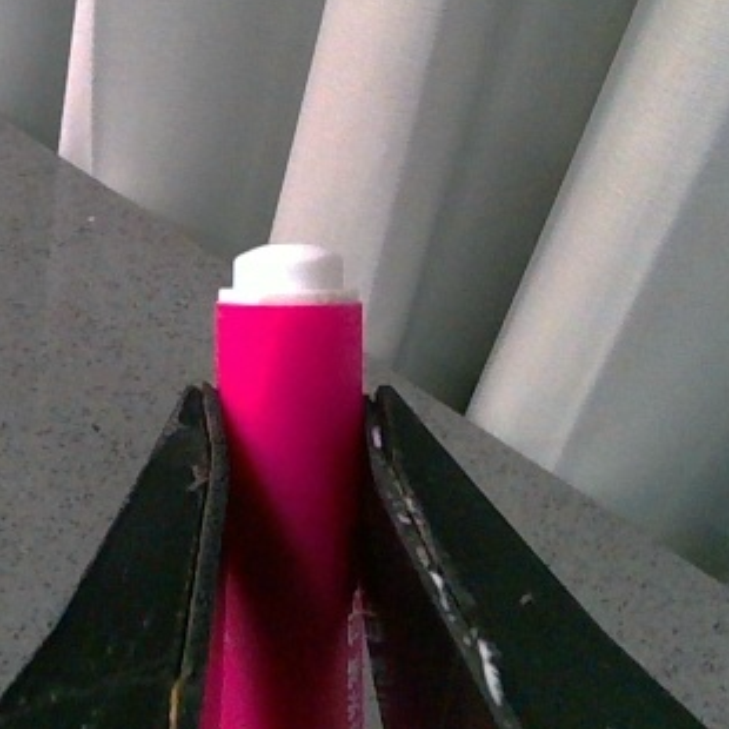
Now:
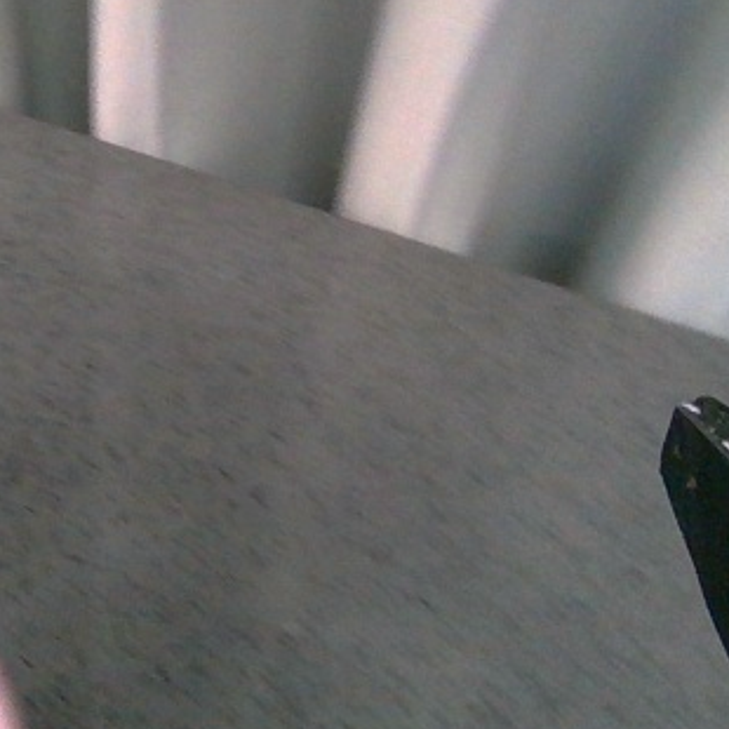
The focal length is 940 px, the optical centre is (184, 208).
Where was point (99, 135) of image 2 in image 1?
[482, 417]
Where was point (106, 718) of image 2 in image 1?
out of view
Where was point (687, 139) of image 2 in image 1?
out of view
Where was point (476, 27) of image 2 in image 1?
out of view
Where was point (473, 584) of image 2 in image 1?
out of view
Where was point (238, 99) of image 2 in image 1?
[672, 428]
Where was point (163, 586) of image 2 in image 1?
out of view
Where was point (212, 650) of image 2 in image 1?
out of view
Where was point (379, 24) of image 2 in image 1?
out of view
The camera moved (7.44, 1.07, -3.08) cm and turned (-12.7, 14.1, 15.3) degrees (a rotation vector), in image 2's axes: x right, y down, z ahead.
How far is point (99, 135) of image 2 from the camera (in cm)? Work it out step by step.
In image 1: (482, 417)
Lens distortion: small
Without the rotation = (482, 417) rotated by (12.7, -14.1, -15.3) degrees = (255, 152)
Parallax in x = 255 − 99 = 156 px
Pixels from centre = 255 − 184 = 71 px
Depth = (focal length × move right − pixels from centre × move ahead) / parallax = (940 × 7.44 − 71 × (-3.08)) / 156 = (6993.6 − (-218.68)) / 156 = 7212.28 / 156 = 46.2 cm
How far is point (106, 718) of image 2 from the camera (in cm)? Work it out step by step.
In image 1: out of view, so can't triangulate
Depth ≈ 25.8 cm
